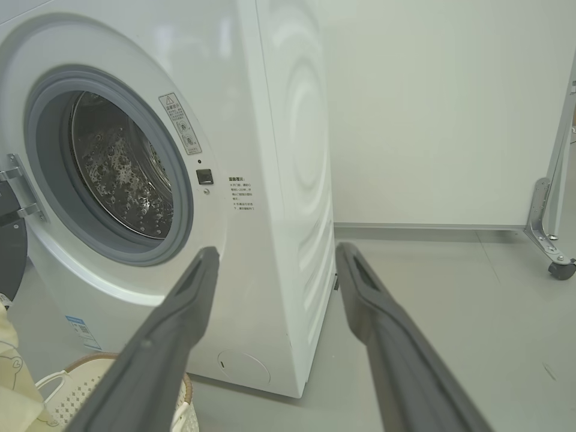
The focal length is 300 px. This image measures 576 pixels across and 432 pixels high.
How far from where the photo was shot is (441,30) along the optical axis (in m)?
0.778

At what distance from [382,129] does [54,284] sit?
96.0 cm

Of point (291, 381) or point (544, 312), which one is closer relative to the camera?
point (291, 381)

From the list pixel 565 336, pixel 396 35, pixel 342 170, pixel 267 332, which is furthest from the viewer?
pixel 342 170

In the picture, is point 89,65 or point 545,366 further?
point 545,366

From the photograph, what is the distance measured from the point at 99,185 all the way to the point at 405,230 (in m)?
1.001

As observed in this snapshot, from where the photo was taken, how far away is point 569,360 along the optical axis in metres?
0.593

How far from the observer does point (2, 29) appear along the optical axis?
372 millimetres

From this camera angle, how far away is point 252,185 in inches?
14.75

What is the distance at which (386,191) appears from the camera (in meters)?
0.986

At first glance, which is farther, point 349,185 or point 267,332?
point 349,185

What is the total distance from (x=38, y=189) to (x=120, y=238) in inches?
6.79

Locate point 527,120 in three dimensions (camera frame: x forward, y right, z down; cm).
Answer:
(82.8, 68.1, -27.1)

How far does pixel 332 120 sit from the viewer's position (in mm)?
925

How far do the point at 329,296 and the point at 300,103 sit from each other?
52.7cm

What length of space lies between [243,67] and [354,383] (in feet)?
2.013

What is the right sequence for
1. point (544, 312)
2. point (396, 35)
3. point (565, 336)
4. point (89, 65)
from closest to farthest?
point (89, 65)
point (565, 336)
point (544, 312)
point (396, 35)

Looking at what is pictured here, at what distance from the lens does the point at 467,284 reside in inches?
32.80

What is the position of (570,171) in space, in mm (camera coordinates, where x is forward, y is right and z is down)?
(1385, 1356, -214)

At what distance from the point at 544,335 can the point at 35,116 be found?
1.099m

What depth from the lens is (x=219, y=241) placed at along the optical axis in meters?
0.445

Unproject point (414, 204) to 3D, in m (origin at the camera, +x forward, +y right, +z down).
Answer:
(0.985, 0.422, -0.040)

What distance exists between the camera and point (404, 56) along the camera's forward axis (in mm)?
819
